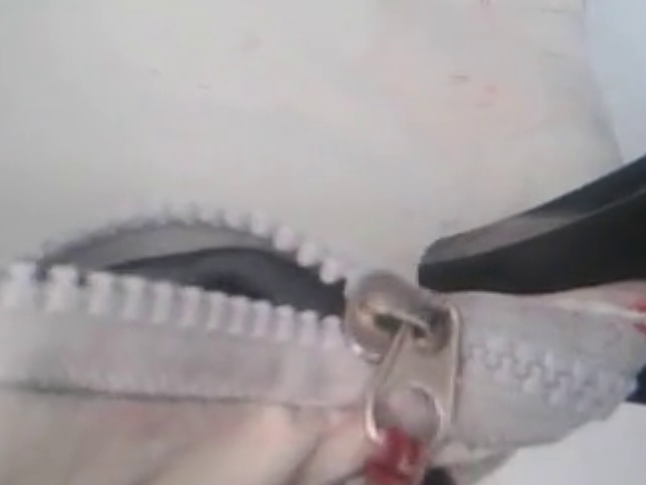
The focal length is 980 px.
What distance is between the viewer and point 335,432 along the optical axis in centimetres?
10.9

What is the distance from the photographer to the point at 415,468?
0.11 meters

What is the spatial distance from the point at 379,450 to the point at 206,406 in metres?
0.02

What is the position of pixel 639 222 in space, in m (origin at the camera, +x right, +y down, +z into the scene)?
(0.047, -0.003, 0.145)

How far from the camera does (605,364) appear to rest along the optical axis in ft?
0.44

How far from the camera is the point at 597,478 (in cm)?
41.2

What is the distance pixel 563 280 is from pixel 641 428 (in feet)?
1.04

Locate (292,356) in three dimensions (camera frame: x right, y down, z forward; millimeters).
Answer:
(-3, 12, 107)

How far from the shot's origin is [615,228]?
14.7cm

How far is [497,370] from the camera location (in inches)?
4.80

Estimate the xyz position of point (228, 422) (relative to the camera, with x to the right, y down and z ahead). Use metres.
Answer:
(-0.010, 0.019, 0.105)

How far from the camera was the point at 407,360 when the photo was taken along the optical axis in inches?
4.49

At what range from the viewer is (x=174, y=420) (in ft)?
0.34

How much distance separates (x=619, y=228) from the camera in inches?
5.78
